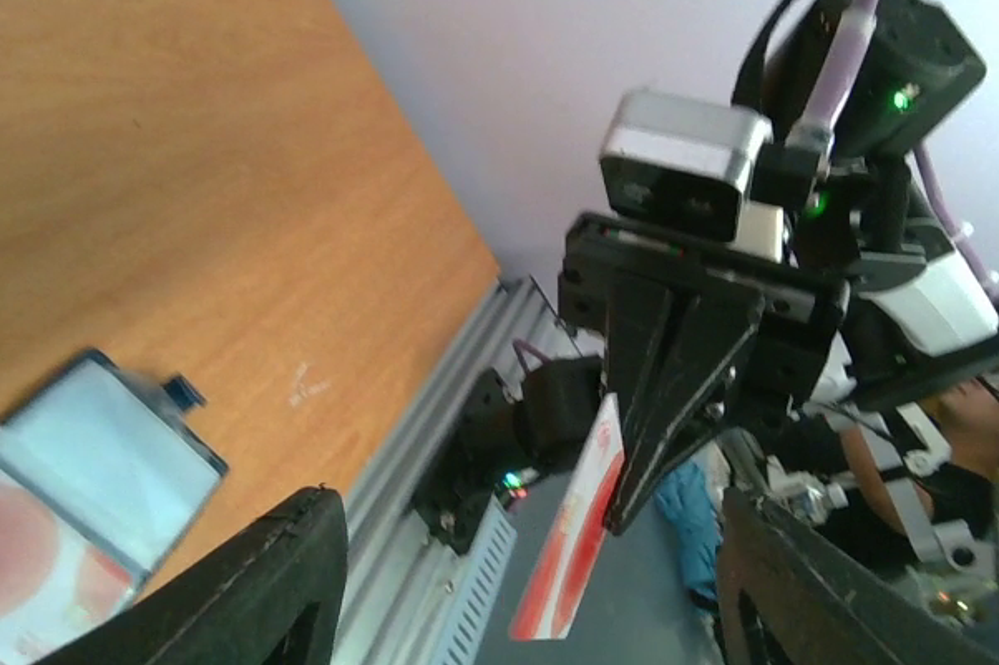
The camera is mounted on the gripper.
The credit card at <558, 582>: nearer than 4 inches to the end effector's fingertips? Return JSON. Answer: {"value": true}
